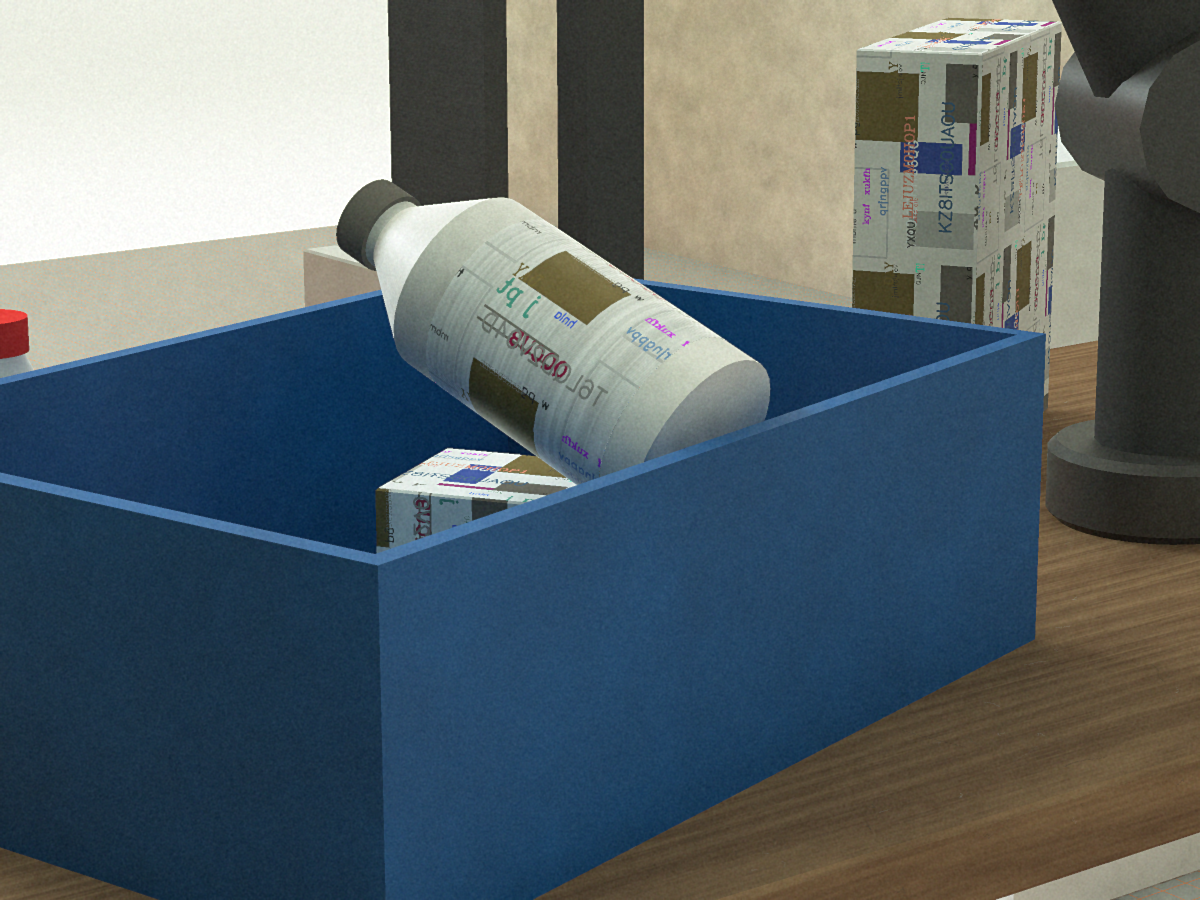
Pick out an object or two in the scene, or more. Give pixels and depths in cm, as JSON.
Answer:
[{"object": "box", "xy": [958, 173], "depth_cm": 129.4}]

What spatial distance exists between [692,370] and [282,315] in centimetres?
24.2

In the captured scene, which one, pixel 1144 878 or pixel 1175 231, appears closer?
pixel 1175 231

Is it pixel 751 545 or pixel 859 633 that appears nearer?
pixel 751 545

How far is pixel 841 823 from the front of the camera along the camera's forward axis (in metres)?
0.911

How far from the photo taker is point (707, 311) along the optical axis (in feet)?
3.768

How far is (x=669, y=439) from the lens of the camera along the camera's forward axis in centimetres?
92.0

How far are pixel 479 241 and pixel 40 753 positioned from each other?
0.741 feet

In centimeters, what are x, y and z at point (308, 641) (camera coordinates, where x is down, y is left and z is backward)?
(5.3, 8.1, -79.3)

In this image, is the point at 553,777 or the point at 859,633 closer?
the point at 553,777

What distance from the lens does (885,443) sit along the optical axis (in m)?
0.982

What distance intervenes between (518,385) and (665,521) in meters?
0.088

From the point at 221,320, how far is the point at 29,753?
448.4cm

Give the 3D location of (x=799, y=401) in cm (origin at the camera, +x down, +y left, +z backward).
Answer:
(-1.9, -7.9, -113.0)

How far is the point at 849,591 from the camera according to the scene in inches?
38.46

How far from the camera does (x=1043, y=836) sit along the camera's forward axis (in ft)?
3.056

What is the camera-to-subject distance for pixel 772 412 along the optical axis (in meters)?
1.139

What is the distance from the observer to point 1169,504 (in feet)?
3.984
